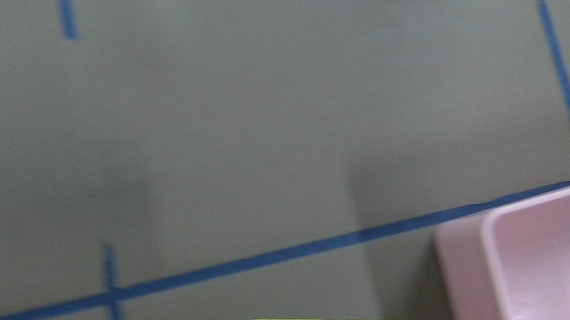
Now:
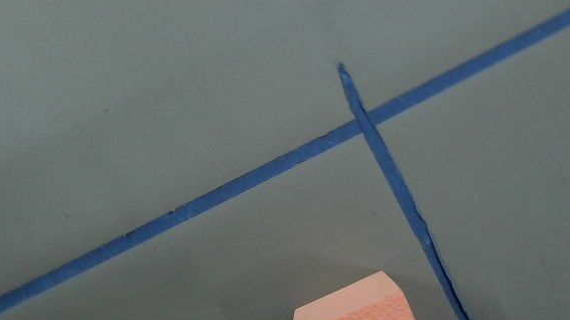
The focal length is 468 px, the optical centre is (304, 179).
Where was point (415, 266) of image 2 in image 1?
out of view
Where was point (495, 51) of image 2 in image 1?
[239, 264]
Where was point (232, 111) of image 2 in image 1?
[7, 261]
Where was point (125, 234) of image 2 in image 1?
out of view
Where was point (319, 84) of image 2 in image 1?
[88, 256]
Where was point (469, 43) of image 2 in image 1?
[220, 252]
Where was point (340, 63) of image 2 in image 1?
[111, 244]
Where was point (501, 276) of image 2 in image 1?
out of view
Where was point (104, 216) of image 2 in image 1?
out of view
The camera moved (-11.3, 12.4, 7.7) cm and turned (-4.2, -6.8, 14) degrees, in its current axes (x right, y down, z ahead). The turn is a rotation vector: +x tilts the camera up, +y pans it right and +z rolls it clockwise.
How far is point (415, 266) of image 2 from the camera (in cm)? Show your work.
Same point in image 1: out of view, so can't triangulate
Estimated depth: about 28.7 cm
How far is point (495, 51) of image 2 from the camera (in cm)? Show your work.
Same point in image 1: (239, 264)
Lens distortion: small
Without the rotation = (239, 264) rotated by (4.2, 6.8, -14) degrees = (313, 235)
Disparity in y = 235 - 51 = 184 px
Pixels from centre = 235 - 179 = 56 px
Depth = (focal length * move down - pixels from centre * move ahead) / disparity = (468 * 12.4 - 56 * 7.7) / 184 = (5803.2 - 431.2) / 184 = 5372 / 184 = 29.2 cm
